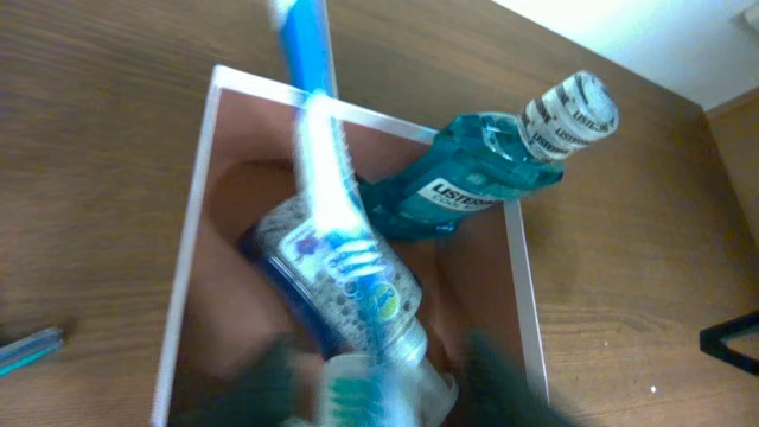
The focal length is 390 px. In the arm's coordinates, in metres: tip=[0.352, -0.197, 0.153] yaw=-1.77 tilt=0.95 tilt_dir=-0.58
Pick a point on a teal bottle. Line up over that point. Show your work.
Teal bottle: pixel (496, 154)
Spot straight below the gripper: (248, 364)
Offset right in the picture ≈ 0.081 m
Offset up in the picture ≈ 0.097 m
Picture right, in the arm's axes = (cos(yaw), sin(yaw)) = (cos(-1.77), sin(-1.77)) = (-0.198, -0.980)
Picture up, in the arm's axes = (-sin(yaw), cos(yaw)) = (0.980, -0.198)
Move = offset right * picture right + offset up * picture up = 0.081 * (-0.198, -0.980) + 0.097 * (0.980, -0.198) = (0.079, -0.099) m
Target = tip + move = (0.352, -0.197) + (0.079, -0.099) = (0.431, -0.296) m
Distance to move = sqrt(0.079^2 + (-0.099)^2) = 0.127 m
Lined up already (within 0.02 m)? 0.127 >= 0.02, so no
